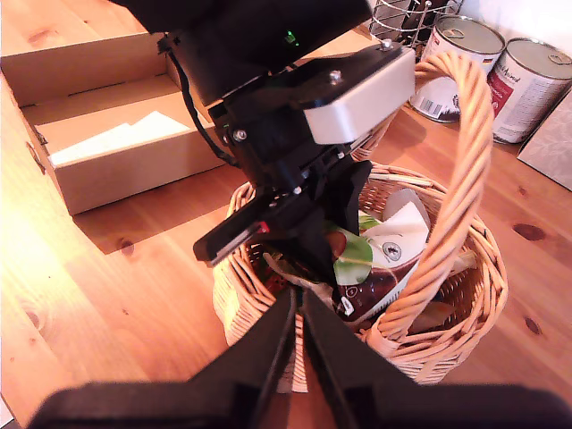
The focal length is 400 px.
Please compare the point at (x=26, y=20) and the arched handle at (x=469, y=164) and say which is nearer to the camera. the arched handle at (x=469, y=164)
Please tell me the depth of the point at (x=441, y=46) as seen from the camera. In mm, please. roughly 563 mm
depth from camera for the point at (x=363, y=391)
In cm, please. roughly 6.2 cm
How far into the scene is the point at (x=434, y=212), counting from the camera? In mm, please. roughly 355 mm
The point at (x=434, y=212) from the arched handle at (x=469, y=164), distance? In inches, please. roughly 7.4 in
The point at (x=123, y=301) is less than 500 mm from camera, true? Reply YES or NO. YES
